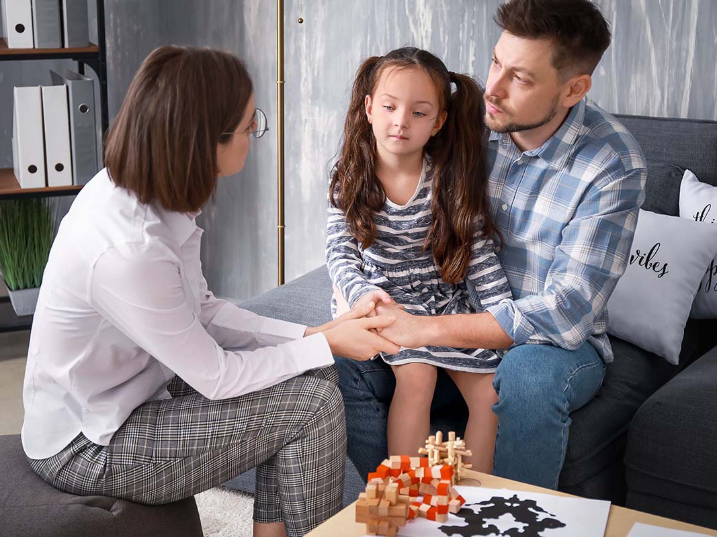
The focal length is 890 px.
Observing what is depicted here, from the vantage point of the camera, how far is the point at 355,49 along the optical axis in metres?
3.01

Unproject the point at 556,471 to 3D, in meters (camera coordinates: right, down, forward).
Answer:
(0.37, 0.38, 1.67)

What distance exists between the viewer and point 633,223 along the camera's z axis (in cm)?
179

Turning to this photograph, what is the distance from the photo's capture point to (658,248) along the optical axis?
2.10 m

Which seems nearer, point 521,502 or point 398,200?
point 521,502

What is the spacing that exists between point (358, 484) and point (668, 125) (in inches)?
47.1

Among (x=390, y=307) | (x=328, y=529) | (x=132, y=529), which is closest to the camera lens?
(x=328, y=529)

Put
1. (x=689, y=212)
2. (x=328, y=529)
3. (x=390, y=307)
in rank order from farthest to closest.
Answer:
(x=689, y=212), (x=390, y=307), (x=328, y=529)

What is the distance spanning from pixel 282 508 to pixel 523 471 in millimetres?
458

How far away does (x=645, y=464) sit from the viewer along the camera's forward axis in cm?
173

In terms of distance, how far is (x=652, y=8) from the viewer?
8.00ft

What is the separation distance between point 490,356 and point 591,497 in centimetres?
34

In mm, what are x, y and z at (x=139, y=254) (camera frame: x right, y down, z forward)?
(-338, -21, 1375)

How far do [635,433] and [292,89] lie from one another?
75.2 inches

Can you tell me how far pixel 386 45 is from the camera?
2.94 meters

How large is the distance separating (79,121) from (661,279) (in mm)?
1859

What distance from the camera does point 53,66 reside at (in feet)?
11.2

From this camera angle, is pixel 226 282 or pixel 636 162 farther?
pixel 226 282

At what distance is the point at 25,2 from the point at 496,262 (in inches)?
70.7

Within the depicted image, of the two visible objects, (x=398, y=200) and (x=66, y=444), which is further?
(x=398, y=200)

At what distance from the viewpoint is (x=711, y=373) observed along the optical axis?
73.0 inches

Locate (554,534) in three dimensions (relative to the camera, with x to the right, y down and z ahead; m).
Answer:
(0.26, 0.36, 1.20)

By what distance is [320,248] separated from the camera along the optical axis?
331 cm
